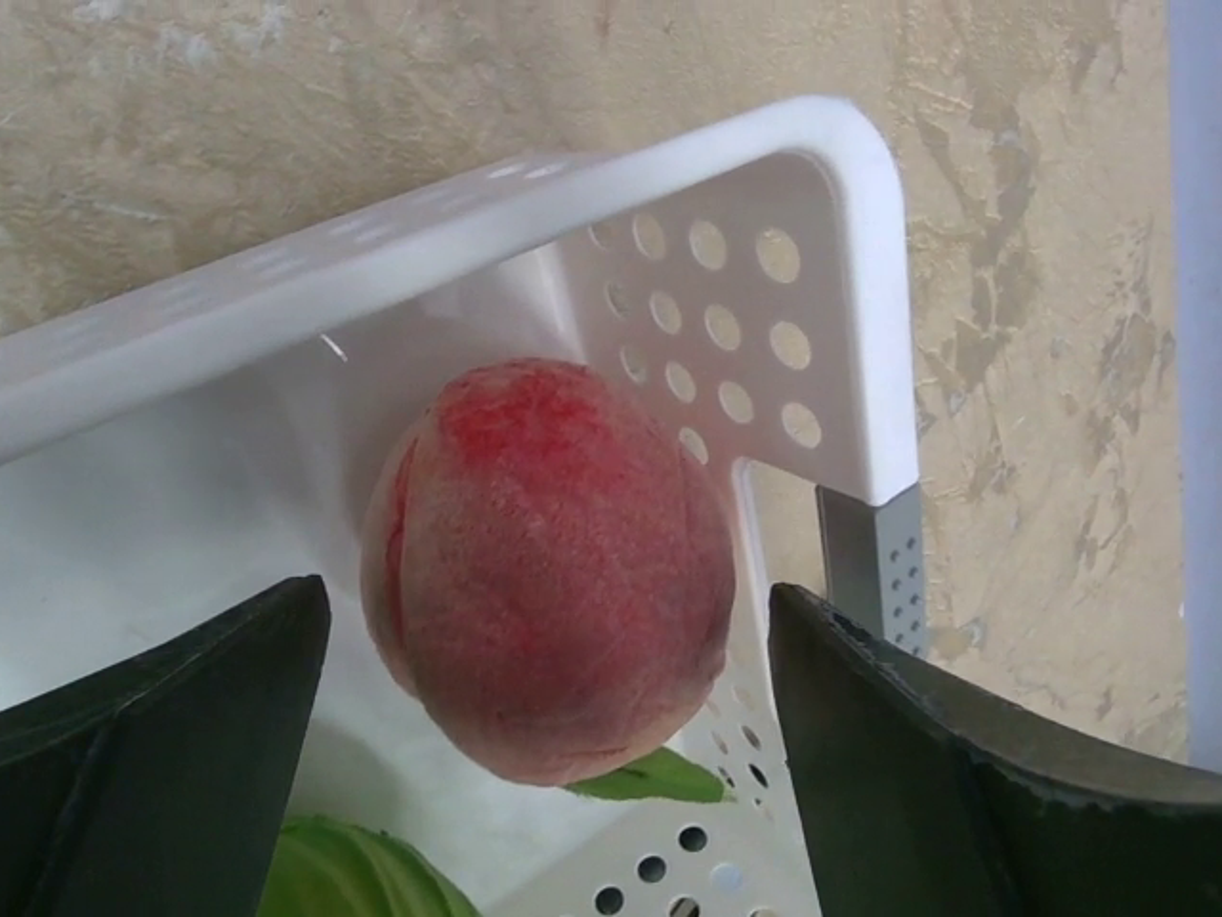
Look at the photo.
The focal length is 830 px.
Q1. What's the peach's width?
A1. 6.9 cm

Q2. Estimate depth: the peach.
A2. 12.4 cm

